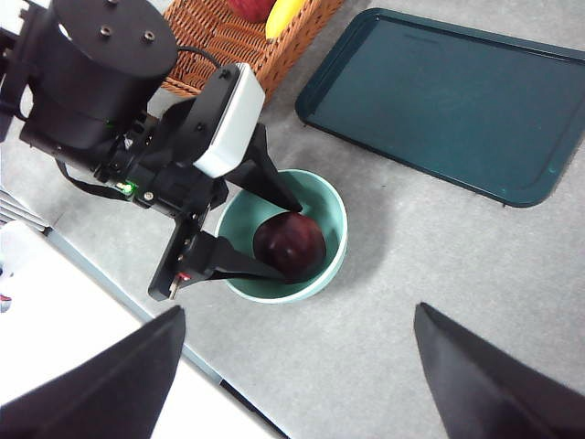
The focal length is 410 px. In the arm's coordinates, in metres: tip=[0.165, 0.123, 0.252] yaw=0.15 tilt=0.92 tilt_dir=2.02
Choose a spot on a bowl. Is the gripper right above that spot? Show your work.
Bowl: at (331, 212)
Where the gripper would land: (407, 394)
Gap right in the image: about -0.045 m
Gap up in the image: about 0.148 m
Image right, in the arm's axes = (cos(yaw), sin(yaw)) = (cos(0.15), sin(0.15)) = (0.989, 0.149)
Image up, in the arm's axes = (-sin(yaw), cos(yaw)) = (-0.149, 0.989)
Move = gap right * image right + gap up * image up = -0.045 * (0.989, 0.149) + 0.148 * (-0.149, 0.989) = (-0.067, 0.140) m
New position = tip + move = (0.165, 0.123) + (-0.067, 0.140) = (0.098, 0.263) m
Distance to move = sqrt((-0.067)^2 + 0.140^2) = 0.155 m
Lined up (within 0.02 m)? 0.155 >= 0.02, so no
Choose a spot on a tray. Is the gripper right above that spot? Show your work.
Tray: at (448, 101)
Where the gripper would land: (407, 394)
Gap right in the image: about 0.070 m
Gap up in the image: about 0.258 m
Image right, in the arm's axes = (cos(yaw), sin(yaw)) = (cos(0.15), sin(0.15)) = (0.989, 0.149)
Image up, in the arm's axes = (-sin(yaw), cos(yaw)) = (-0.149, 0.989)
Move = gap right * image right + gap up * image up = 0.070 * (0.989, 0.149) + 0.258 * (-0.149, 0.989) = (0.031, 0.266) m
New position = tip + move = (0.165, 0.123) + (0.031, 0.266) = (0.196, 0.389) m
Distance to move = sqrt(0.031^2 + 0.266^2) = 0.268 m
Lined up (within 0.02 m)? 0.268 >= 0.02, so no
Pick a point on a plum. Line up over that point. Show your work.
Plum: at (290, 246)
Where the gripper would land: (407, 394)
Gap right in the image: about -0.072 m
Gap up in the image: about 0.105 m
Image right, in the arm's axes = (cos(yaw), sin(yaw)) = (cos(0.15), sin(0.15)) = (0.989, 0.149)
Image up, in the arm's axes = (-sin(yaw), cos(yaw)) = (-0.149, 0.989)
Move = gap right * image right + gap up * image up = -0.072 * (0.989, 0.149) + 0.105 * (-0.149, 0.989) = (-0.087, 0.093) m
New position = tip + move = (0.165, 0.123) + (-0.087, 0.093) = (0.078, 0.216) m
Distance to move = sqrt((-0.087)^2 + 0.093^2) = 0.127 m
Already lined up (within 0.02 m)? 0.127 >= 0.02, so no
